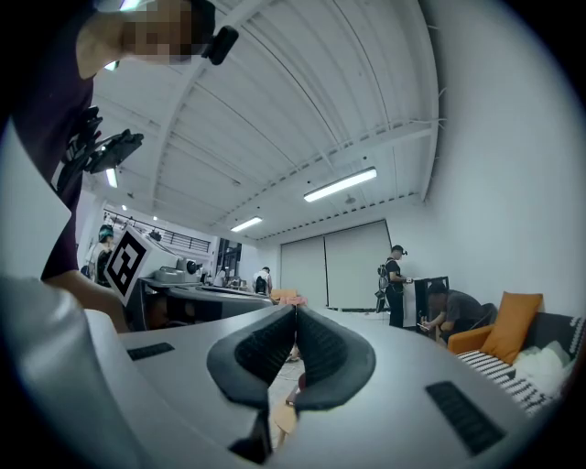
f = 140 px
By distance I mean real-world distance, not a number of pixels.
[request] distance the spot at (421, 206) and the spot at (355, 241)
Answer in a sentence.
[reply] The spot at (421, 206) and the spot at (355, 241) sit about 2.03 meters from each other.
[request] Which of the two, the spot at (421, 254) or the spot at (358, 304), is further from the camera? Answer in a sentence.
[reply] Of the spot at (421, 254) and the spot at (358, 304), the one sitting further away is the spot at (358, 304).
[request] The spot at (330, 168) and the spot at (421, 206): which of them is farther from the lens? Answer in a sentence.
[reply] Checking the spot at (330, 168) against the spot at (421, 206), the farther from the camera turns out to be the spot at (421, 206).
